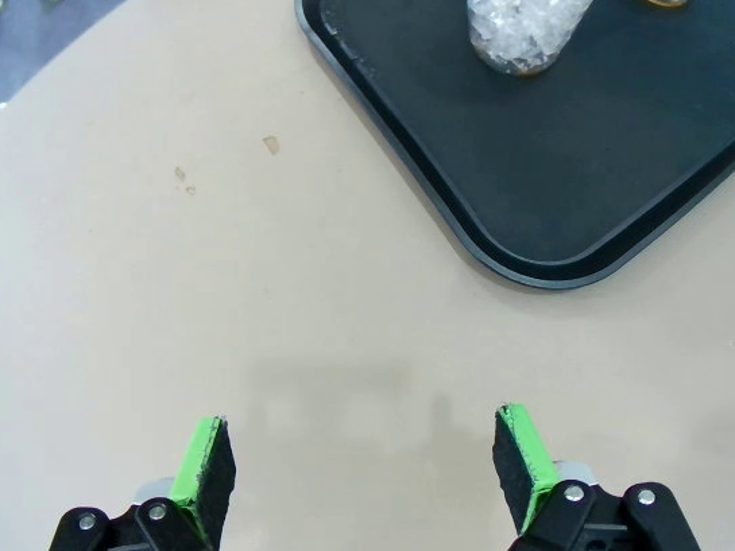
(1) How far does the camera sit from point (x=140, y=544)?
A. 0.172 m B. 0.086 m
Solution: B. 0.086 m
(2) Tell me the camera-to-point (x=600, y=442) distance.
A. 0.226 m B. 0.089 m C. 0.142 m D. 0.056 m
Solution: A. 0.226 m
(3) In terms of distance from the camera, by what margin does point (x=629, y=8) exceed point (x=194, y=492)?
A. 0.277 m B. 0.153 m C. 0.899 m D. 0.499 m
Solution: B. 0.153 m
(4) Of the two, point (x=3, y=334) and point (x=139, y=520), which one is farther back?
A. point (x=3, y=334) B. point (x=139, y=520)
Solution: A. point (x=3, y=334)
